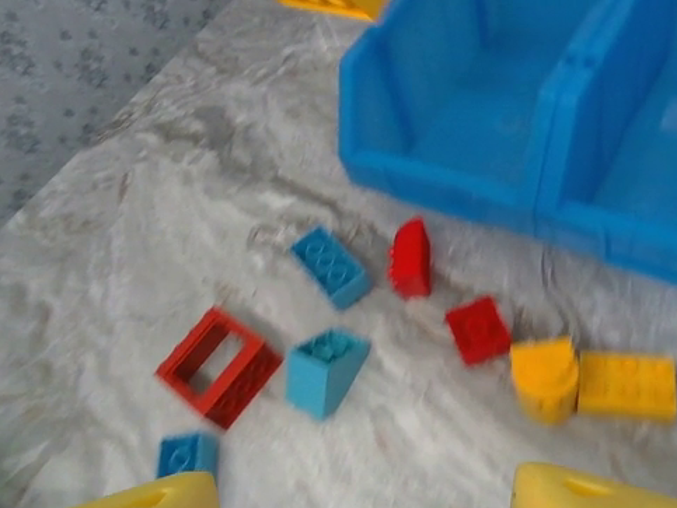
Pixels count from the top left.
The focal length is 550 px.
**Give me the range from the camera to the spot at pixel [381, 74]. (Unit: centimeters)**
39.7

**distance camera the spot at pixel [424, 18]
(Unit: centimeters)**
41.8

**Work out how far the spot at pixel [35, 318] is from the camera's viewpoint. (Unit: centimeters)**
50.2

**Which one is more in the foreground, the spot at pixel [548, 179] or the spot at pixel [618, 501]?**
spot at pixel [618, 501]

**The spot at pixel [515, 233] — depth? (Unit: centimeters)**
38.5

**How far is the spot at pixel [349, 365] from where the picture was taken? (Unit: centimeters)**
35.1

